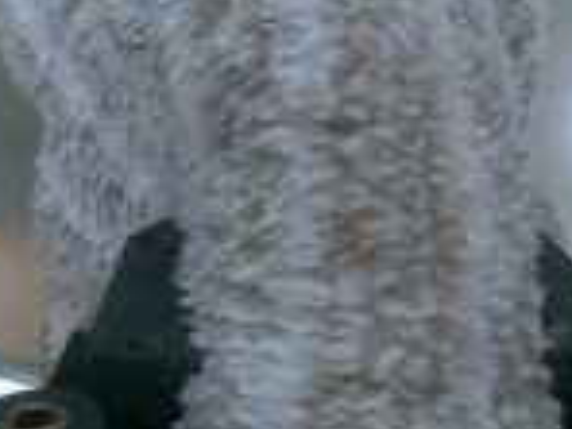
[request] From this vantage point, how far off is pixel 218,264 (inches)? Reply in plain English.
[reply] The camera is 3.1 inches from pixel 218,264.
[request] Along the viewing direction, how far away is the fluffy beige-and-white duster at 299,25 (inches)? Reply in plain English.
[reply] Maybe 3.5 inches.
[request] Which of these two is further from the camera: pixel 67,229, pixel 272,187? Reply in plain English.
[reply] Pixel 67,229, by depth.
[request] distance from pixel 272,187 to the fluffy beige-and-white duster at 299,25 (inches)? Reply in plain English.
[reply] About 0.7 inches.
